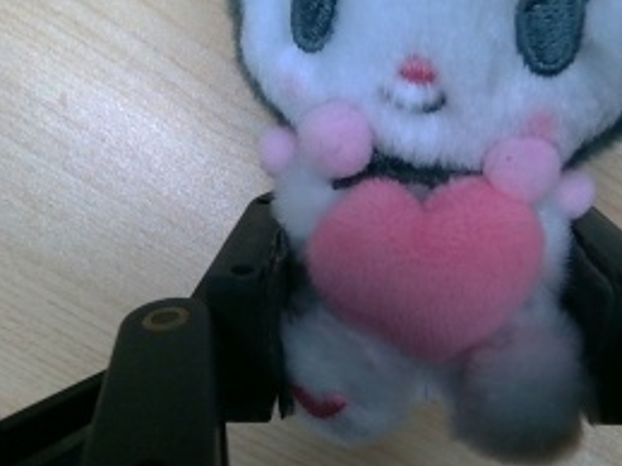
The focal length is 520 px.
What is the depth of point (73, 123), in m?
0.12
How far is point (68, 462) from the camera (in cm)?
6.1
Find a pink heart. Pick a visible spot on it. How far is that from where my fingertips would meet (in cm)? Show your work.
Where the fingertips would meet: pixel (415, 241), depth ≈ 11.2 cm
Pink heart: pixel (426, 267), depth ≈ 7.1 cm
Ahead = object depth - fingertip depth = 7.1 - 11.2 = -4.1 cm
Right of the fingertips ≈ -0.2 cm
Down from the fingertips ≈ 0.1 cm
Distance = sqrt(ahead^2 + right^2 + down^2) = sqrt((-4.1)^2 + (-0.2)^2 + 0.1^2) = 4.1 cm
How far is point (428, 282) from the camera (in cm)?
7.1
